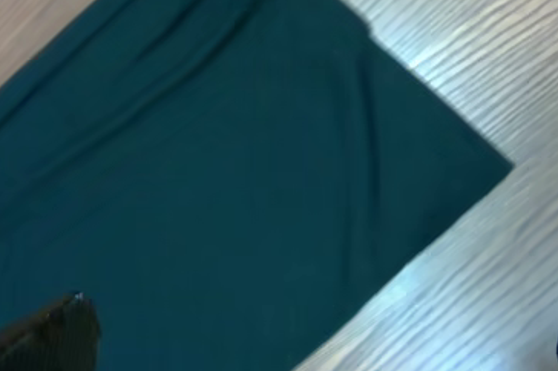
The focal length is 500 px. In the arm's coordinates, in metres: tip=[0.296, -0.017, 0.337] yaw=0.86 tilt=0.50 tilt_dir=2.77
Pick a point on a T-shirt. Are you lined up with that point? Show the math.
T-shirt: pixel (207, 170)
Going straight down, the gripper lands at: (401, 195)
Gap right in the picture ≈ -0.184 m
Gap up in the picture ≈ 0.019 m
Picture right, in the arm's axes = (cos(yaw), sin(yaw)) = (cos(0.86), sin(0.86)) = (0.652, 0.758)
Picture up, in the arm's axes = (-sin(yaw), cos(yaw)) = (-0.758, 0.652)
Move = gap right × picture right + gap up × picture up = -0.184 × (0.652, 0.758) + 0.019 × (-0.758, 0.652) = (-0.134, -0.127) m
Goal = tip + move = (0.296, -0.017) + (-0.134, -0.127) = (0.162, -0.144) m
Length of the move = √((-0.134)² + (-0.127)²) = 0.185 m
Lined up (within 0.02 m)? 0.185 ≥ 0.02, so no
